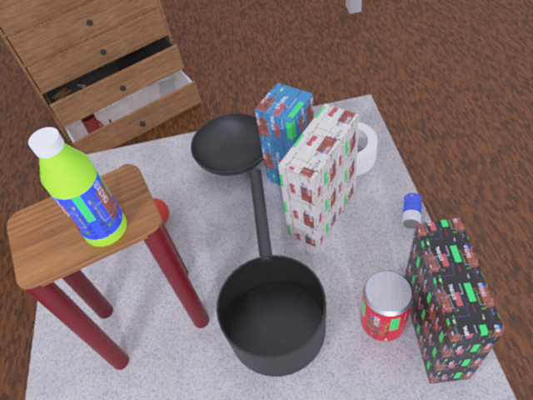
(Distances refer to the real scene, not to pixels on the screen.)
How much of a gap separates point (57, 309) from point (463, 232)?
0.548 meters

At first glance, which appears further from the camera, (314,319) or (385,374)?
(314,319)

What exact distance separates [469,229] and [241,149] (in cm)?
113.5

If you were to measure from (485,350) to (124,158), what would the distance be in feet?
2.696

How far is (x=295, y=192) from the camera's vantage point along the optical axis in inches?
31.36

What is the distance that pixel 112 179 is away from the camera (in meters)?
0.658

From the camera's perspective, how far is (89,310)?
0.878 metres

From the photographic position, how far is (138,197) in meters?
0.634

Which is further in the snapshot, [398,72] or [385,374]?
[398,72]

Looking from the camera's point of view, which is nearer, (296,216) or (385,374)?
(385,374)

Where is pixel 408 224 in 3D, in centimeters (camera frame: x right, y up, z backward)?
(26.2, -4.5, -89.1)

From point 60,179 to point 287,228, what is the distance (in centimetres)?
48.6

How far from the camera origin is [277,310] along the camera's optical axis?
0.831 m

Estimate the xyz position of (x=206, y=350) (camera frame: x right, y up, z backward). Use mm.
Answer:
(-101, -251, -807)

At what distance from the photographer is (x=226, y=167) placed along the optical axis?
1041 millimetres

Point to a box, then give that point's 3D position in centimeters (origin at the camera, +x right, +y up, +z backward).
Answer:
(281,124), at (2.7, 13.2, -84.3)

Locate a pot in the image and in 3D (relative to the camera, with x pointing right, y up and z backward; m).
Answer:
[272, 305], at (0.011, -0.183, -0.837)

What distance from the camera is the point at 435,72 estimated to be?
93.09 inches

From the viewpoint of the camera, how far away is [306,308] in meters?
0.826
